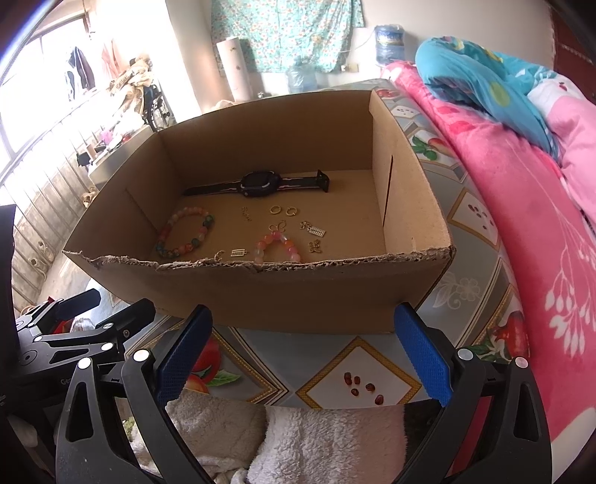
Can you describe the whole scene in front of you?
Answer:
An open cardboard box sits on a patterned surface in front of my gripper, holding a watch, beaded bracelets and some small pieces of jewelry. Pink and blue bedding lies to the right, and a bright area with a railing and clothes is on the left. Large plastic water bottles and a patterned blue cloth are visible at the back.
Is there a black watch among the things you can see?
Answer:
Yes, a black watch with its strap laid out is in view.
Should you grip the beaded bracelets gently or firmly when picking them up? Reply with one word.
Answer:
Gently
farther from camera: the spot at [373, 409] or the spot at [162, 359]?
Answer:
the spot at [373, 409]
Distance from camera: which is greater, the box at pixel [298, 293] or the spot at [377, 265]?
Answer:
the box at pixel [298, 293]
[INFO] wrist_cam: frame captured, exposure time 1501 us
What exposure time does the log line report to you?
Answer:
1501 us
